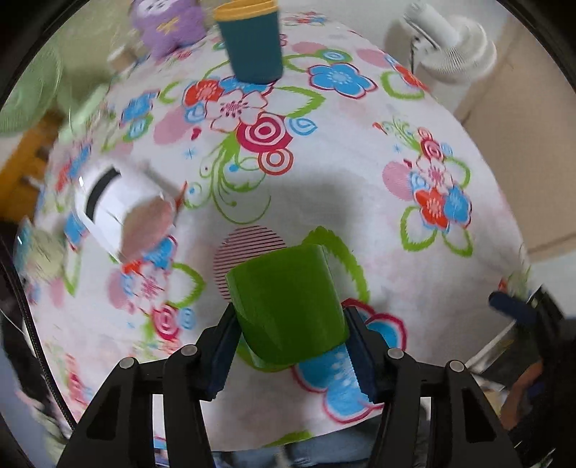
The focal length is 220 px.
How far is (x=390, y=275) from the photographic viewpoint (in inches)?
5.91

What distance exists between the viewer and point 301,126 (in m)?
0.183

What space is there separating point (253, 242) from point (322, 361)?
0.100 m

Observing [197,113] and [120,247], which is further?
[197,113]

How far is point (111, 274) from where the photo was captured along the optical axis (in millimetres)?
166

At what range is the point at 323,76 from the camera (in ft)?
0.660

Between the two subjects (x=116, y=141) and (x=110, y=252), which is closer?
(x=110, y=252)

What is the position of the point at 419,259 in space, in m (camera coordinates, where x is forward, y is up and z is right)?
(0.151, -0.007, 0.101)

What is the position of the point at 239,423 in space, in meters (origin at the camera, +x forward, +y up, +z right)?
(0.132, -0.136, -0.039)

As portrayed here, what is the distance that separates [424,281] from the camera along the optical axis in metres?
0.147

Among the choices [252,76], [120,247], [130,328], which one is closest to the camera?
[120,247]

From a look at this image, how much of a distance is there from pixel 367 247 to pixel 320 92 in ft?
0.574

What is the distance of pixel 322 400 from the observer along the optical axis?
0.438 feet

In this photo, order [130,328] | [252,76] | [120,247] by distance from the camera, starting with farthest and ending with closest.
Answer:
[252,76] > [130,328] > [120,247]

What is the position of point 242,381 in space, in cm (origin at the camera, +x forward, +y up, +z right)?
(14.0, -9.6, -3.5)

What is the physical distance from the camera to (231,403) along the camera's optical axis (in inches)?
5.36

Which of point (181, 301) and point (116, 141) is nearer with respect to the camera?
point (181, 301)

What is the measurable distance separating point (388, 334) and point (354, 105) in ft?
0.712

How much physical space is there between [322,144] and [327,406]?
8.37 inches

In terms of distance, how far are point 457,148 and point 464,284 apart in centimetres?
14.8

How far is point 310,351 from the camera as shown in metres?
0.084

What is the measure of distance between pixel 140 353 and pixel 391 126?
31.9 centimetres

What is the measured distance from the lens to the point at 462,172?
0.539ft
